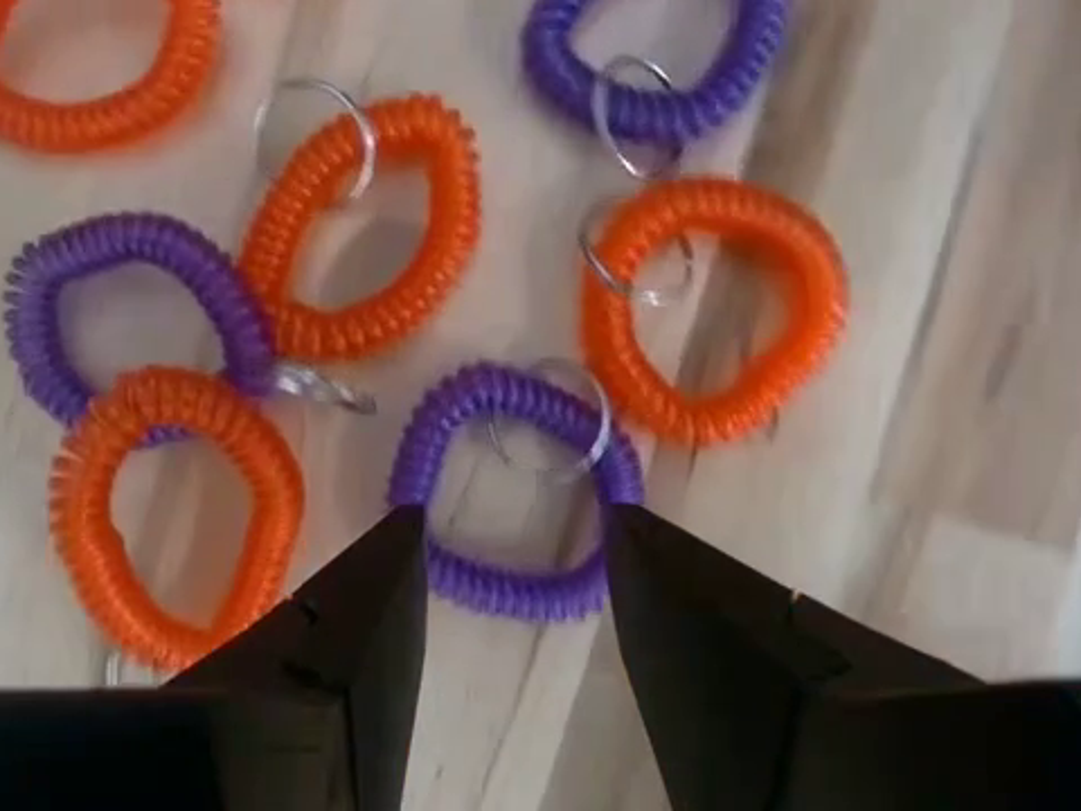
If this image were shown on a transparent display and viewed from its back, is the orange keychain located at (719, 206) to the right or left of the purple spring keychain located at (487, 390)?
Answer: left
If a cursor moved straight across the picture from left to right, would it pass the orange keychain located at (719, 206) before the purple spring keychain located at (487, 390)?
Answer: no
